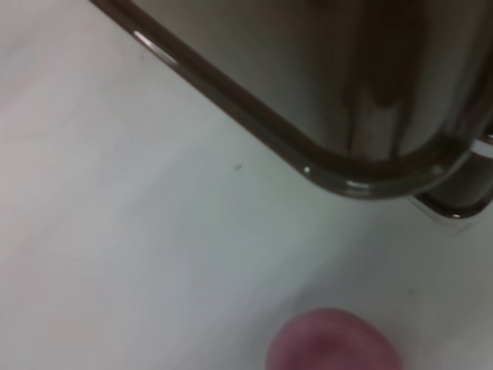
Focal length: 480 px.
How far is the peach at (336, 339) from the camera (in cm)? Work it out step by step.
Actual span ~ 6.1 cm
Endpoints: (273, 339), (387, 339)
Span in the image = 387 - 273 = 114 px
Depth = focal length * actual span / span in the image = 480 * 6.1 / 114 = 25.7 cm
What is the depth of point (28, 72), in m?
0.37
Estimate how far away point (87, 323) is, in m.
0.30
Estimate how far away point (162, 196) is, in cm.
31.5
